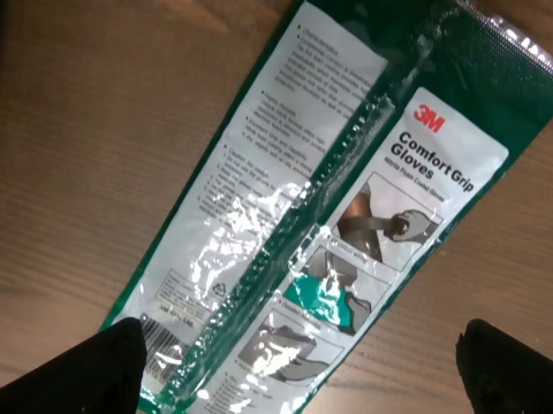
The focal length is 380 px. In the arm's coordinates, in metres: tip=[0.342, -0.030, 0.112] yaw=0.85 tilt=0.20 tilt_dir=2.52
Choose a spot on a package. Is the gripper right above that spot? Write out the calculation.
Package: at (402, 93)
Going straight down, the gripper lands at: (301, 214)
Offset right in the picture ≈ 0.050 m
Offset up in the picture ≈ 0.065 m
Picture right, in the arm's axes = (cos(yaw), sin(yaw)) = (cos(0.85), sin(0.85)) = (0.660, 0.751)
Picture up, in the arm's axes = (-sin(yaw), cos(yaw)) = (-0.751, 0.660)
Move = offset right × picture right + offset up × picture up = 0.050 × (0.660, 0.751) + 0.065 × (-0.751, 0.660) = (-0.016, 0.080) m
New position = tip + move = (0.342, -0.030) + (-0.016, 0.080) = (0.326, 0.050) m
Length of the move = √((-0.016)² + 0.080²) = 0.082 m
Lined up (within 0.02 m)? 0.082 ≥ 0.02, so no
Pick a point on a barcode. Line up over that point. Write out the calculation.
Barcode: at (166, 346)
Going straight down, the gripper lands at: (301, 214)
Offset right in the picture ≈ -0.085 m
Offset up in the picture ≈ -0.092 m
Picture right, in the arm's axes = (cos(yaw), sin(yaw)) = (cos(0.85), sin(0.85)) = (0.660, 0.751)
Picture up, in the arm's axes = (-sin(yaw), cos(yaw)) = (-0.751, 0.660)
Move = offset right × picture right + offset up × picture up = -0.085 × (0.660, 0.751) + (-0.092) × (-0.751, 0.660) = (0.013, -0.125) m
New position = tip + move = (0.342, -0.030) + (0.013, -0.125) = (0.355, -0.155) m
Length of the move = √(0.013² + (-0.125)²) = 0.126 m
Already lined up (within 0.02 m)? 0.126 ≥ 0.02, so no
